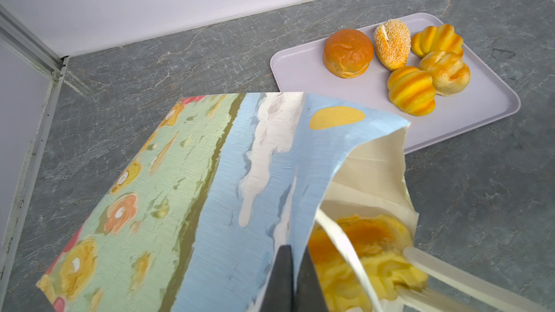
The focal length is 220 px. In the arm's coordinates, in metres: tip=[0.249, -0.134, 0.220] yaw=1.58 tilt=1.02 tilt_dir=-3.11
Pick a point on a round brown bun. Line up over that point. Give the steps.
Round brown bun: pixel (350, 50)
Spot straight below the gripper: (290, 272)
Error right in the picture ≈ 0.110 m
Error up in the picture ≈ 0.318 m
Picture right, in the arm's axes = (cos(yaw), sin(yaw)) = (cos(1.58), sin(1.58)) = (-0.009, 1.000)
Picture up, in the arm's axes = (-sin(yaw), cos(yaw)) = (-1.000, -0.009)
Move = error right × picture right + error up × picture up = 0.110 × (-0.009, 1.000) + 0.318 × (-1.000, -0.009) = (-0.319, 0.107) m
Target = tip + move = (0.249, -0.134) + (-0.319, 0.107) = (-0.070, -0.027) m
Length of the move = √((-0.319)² + 0.107²) = 0.336 m
Already lined up (within 0.02 m)? 0.336 ≥ 0.02, so no
